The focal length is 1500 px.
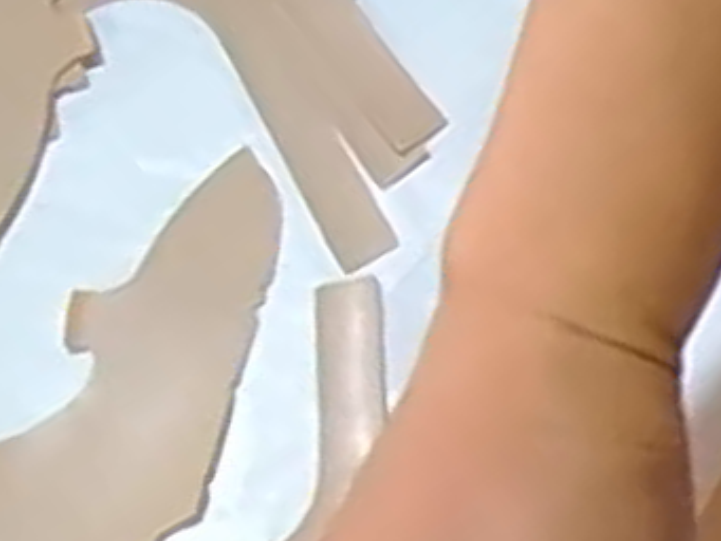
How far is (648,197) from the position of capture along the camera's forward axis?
0.294 meters

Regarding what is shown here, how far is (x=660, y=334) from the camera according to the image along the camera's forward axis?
0.300m

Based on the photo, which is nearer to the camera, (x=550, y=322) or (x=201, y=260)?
(x=550, y=322)

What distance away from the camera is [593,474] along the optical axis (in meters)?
0.291

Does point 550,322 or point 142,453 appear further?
point 142,453

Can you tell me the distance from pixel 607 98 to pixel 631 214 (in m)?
0.023

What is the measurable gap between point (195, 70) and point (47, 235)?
0.072 m

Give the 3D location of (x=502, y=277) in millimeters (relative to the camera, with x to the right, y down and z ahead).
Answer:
(29, 1, 302)

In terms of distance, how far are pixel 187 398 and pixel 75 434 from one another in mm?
32

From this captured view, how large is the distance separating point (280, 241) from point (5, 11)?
0.130 metres

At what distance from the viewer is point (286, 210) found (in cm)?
45.6

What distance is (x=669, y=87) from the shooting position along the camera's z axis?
11.42 inches

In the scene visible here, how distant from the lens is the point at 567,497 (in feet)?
0.944

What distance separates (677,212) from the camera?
0.295 meters

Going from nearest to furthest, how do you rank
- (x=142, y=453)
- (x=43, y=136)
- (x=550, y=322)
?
(x=550, y=322) < (x=142, y=453) < (x=43, y=136)

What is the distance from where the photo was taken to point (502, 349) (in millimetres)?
300

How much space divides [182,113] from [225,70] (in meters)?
0.020

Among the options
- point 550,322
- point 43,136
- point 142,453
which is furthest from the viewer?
point 43,136

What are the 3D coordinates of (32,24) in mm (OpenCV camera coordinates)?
(-107, -81, 496)

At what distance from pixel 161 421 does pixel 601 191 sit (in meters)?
0.181

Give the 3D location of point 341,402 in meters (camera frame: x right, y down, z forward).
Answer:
(-0.005, 0.037, 0.419)

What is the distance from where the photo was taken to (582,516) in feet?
0.944

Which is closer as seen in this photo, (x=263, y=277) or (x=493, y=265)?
(x=493, y=265)
